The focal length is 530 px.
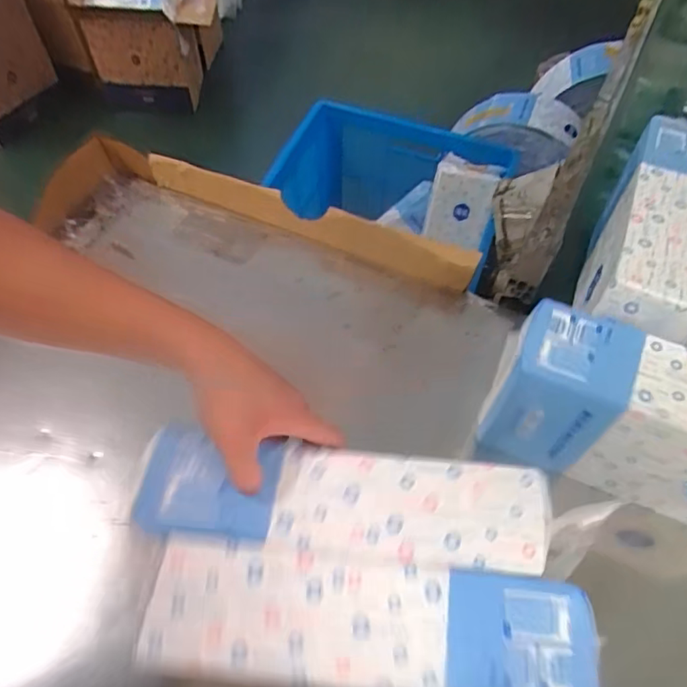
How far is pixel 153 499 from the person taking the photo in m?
0.404

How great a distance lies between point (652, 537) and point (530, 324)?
314mm

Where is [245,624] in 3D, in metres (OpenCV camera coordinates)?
(-0.068, 0.195, 0.342)

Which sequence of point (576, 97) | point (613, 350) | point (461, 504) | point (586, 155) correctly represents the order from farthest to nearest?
1. point (576, 97)
2. point (586, 155)
3. point (613, 350)
4. point (461, 504)

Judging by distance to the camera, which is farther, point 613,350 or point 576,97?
point 576,97

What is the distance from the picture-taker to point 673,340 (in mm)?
493

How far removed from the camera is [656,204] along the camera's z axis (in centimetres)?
57.7

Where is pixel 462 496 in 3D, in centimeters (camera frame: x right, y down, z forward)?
(9.5, 12.2, 40.4)

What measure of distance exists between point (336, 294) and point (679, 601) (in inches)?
24.07

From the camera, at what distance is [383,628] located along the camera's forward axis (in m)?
0.342

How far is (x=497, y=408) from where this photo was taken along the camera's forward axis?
543 millimetres

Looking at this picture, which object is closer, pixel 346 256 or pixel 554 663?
pixel 554 663

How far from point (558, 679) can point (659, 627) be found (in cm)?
46.6

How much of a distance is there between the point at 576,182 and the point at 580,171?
0.020m

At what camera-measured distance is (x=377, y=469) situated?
16.41 inches

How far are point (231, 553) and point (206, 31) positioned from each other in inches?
78.79

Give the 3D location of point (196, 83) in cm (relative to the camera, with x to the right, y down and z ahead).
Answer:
(-48.4, -83.8, 200.1)

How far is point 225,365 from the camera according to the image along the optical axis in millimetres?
403

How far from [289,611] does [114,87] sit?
7.214ft

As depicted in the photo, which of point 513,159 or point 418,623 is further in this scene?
point 513,159

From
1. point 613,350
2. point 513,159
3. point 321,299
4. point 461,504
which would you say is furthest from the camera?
point 513,159

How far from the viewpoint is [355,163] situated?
5.179 ft

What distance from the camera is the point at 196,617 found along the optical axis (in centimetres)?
34.7
